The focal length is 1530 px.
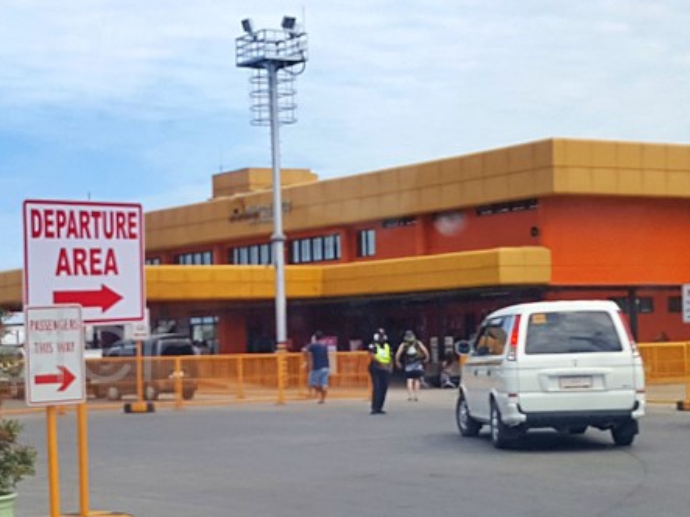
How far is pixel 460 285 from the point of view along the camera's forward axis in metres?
50.5

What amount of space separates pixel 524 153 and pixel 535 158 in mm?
700

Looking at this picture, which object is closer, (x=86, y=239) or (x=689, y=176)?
(x=86, y=239)

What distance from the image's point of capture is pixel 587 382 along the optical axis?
20795mm

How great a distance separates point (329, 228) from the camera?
206 feet

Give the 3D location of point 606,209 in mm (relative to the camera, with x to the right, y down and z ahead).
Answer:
(8708, -1606, 52993)

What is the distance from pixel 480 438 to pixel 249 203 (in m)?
40.9

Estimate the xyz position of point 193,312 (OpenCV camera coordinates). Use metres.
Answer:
(-6.52, 2.31, 65.53)

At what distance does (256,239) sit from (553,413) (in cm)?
4567

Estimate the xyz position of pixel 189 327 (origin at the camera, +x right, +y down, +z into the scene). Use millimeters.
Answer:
(-6608, 2934, 64415)

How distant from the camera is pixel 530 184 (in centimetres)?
5179

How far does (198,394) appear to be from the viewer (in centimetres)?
4021

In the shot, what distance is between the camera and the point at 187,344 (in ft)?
140

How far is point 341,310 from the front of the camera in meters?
60.3

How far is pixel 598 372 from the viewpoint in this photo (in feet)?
68.3

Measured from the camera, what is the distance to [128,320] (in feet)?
42.5

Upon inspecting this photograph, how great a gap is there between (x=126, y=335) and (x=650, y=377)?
59.5 ft

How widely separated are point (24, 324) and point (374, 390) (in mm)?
20575

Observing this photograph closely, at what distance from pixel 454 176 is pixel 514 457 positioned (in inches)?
1403
